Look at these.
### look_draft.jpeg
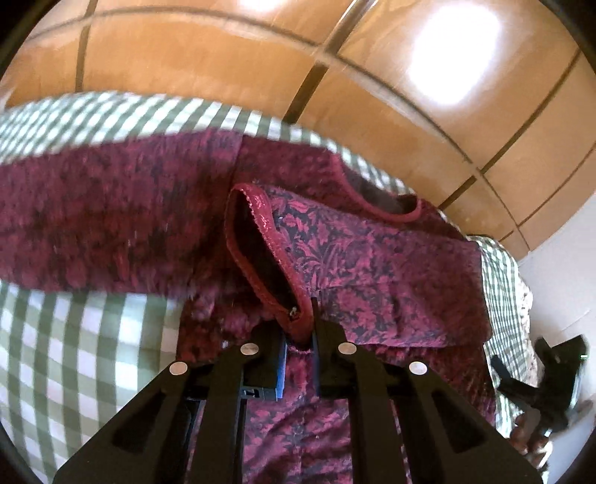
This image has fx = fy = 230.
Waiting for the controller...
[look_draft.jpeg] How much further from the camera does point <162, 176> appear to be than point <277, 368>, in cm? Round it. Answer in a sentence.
That's about 7 cm.
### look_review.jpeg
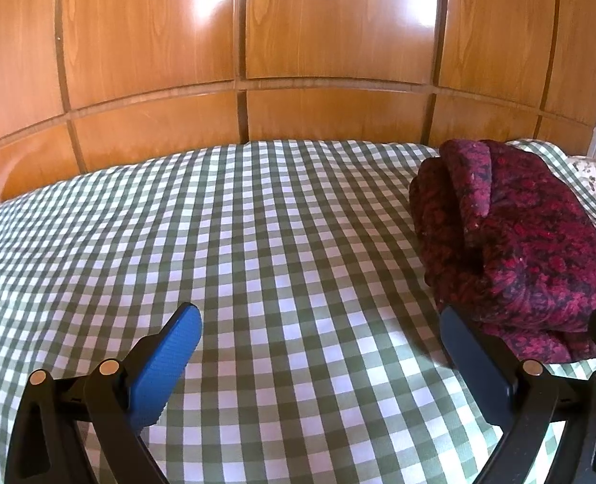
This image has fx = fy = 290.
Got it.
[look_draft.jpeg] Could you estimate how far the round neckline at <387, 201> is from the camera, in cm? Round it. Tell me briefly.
27 cm from the camera.
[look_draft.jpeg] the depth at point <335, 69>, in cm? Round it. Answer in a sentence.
Point <335, 69> sits about 21 cm away.
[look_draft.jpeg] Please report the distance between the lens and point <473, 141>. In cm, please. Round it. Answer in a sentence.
It's 29 cm away.
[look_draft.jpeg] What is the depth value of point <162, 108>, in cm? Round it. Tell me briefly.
Somewhere near 20 cm.
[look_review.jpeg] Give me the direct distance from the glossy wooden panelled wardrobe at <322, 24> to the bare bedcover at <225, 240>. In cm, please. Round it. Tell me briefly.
Roughly 40 cm.
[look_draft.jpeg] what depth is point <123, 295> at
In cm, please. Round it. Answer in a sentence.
The camera is 11 cm from point <123, 295>.
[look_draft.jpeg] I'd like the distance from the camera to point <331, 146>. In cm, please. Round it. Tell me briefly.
Approximately 29 cm.
